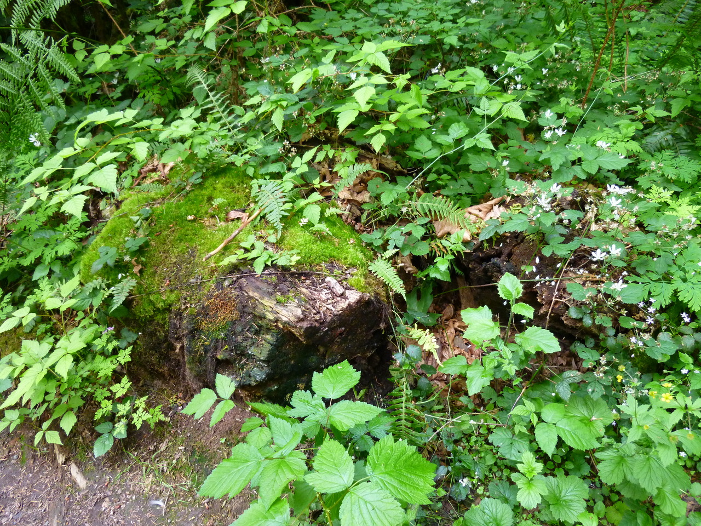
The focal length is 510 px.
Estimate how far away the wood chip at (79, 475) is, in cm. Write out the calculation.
Opposite edges: (70, 464), (85, 488)
Real size ~ 8.4 cm
Size in the image = sqrt((85 - 70)**2 + (488 - 464)**2) = 28 px
Depth = focal length * real size / size in the image = 510 * 8.4 / 28 = 153.0 cm
